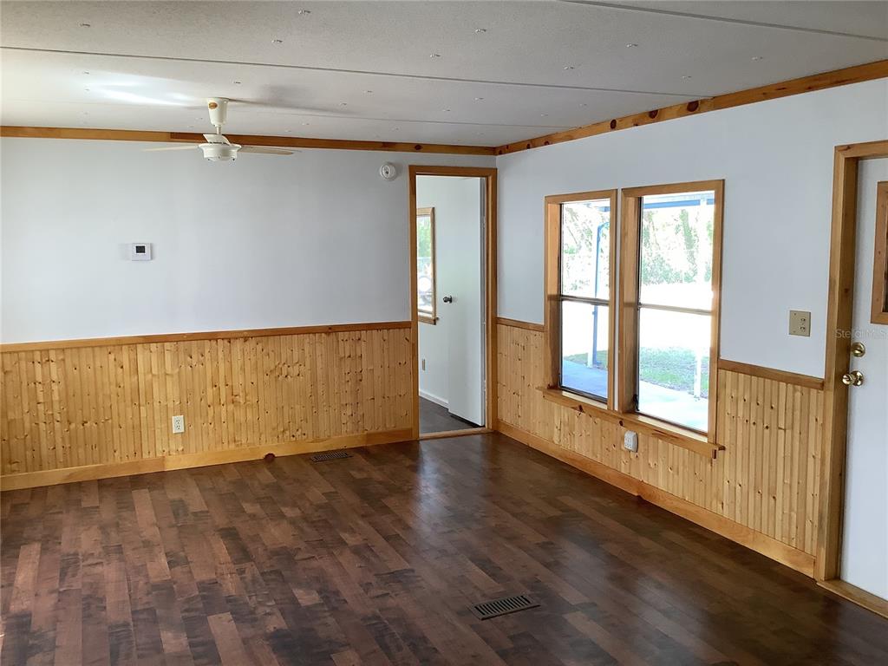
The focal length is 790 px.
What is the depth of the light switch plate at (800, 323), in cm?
364.9
